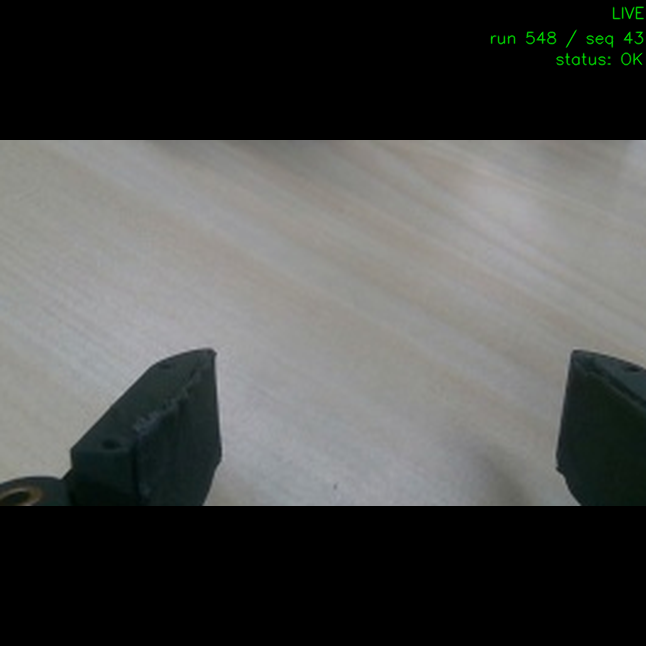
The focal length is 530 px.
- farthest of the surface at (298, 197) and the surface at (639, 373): The surface at (298, 197)
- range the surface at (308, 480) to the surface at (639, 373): 68 mm
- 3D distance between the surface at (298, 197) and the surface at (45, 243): 72 mm
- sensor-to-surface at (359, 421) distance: 122 mm
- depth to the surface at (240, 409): 123 mm
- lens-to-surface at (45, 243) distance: 148 mm
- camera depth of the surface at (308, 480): 114 mm
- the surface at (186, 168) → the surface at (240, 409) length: 82 mm
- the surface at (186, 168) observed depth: 165 mm
